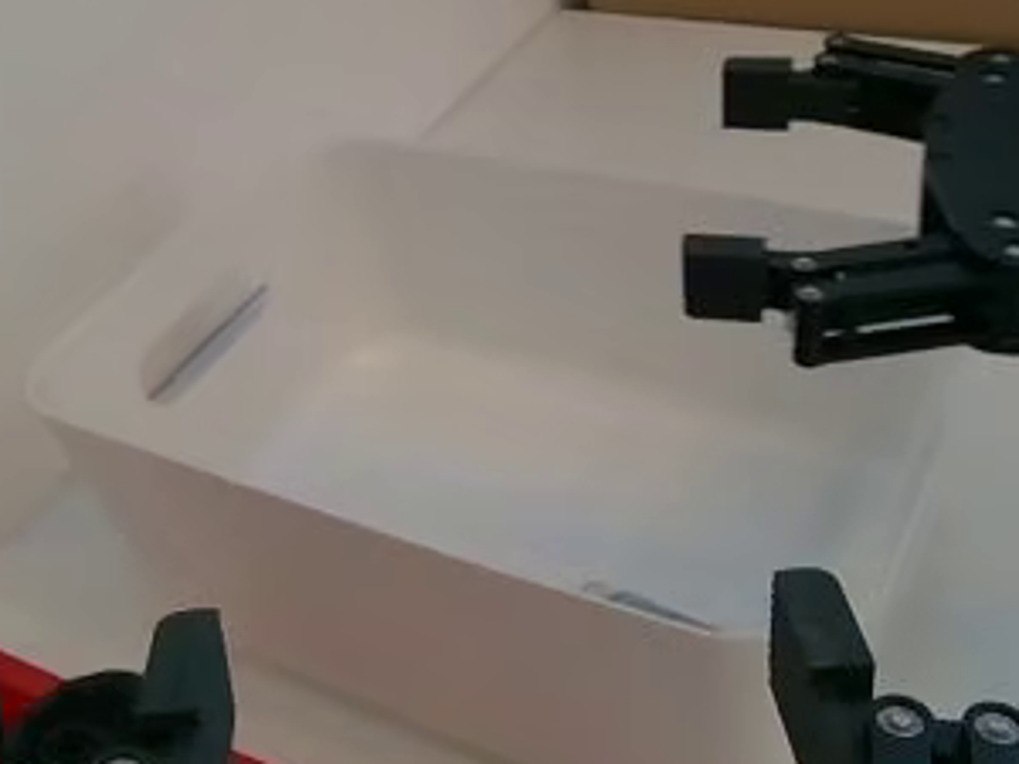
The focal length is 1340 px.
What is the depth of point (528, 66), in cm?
89.4
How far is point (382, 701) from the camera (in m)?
0.458
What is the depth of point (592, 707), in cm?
38.6
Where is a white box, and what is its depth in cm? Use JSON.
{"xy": [412, 419], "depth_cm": 60.3}
